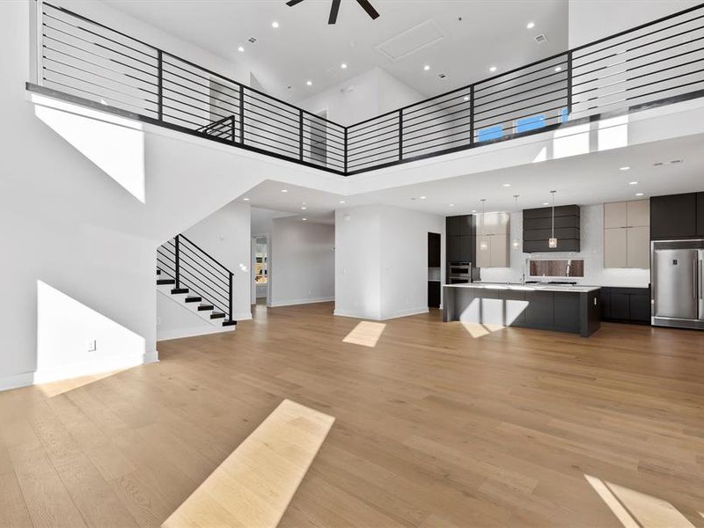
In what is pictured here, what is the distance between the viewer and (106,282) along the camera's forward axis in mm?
4415

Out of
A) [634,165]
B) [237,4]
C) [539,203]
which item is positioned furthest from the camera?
[539,203]

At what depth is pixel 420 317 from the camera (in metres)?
9.03

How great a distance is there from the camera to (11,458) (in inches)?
92.8

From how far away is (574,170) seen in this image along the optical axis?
5.61 metres

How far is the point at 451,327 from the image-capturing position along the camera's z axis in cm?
746

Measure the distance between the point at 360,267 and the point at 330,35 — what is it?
5080mm

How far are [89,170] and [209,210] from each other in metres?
1.54

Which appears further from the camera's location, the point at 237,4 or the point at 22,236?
the point at 237,4

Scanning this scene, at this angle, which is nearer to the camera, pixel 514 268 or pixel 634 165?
pixel 634 165

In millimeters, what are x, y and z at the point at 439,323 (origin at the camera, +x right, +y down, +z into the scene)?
(1953, 1328, 8062)

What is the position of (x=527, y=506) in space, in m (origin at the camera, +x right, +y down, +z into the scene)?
(0.92, 1.27, 1.90)

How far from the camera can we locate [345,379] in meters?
4.09

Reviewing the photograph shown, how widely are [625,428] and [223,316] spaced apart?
21.2ft

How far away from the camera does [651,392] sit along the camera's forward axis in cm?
372

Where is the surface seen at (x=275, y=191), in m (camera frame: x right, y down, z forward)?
(-1.53, -1.46, 7.17)

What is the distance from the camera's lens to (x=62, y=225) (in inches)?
161

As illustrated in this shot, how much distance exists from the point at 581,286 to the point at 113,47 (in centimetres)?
1028

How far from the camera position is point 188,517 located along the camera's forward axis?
1788 millimetres

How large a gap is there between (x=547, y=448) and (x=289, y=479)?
1795 millimetres

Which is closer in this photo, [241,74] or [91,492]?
[91,492]

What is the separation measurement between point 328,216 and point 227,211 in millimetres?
3436

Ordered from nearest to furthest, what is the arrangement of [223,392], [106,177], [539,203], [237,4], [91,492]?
[91,492]
[223,392]
[106,177]
[237,4]
[539,203]
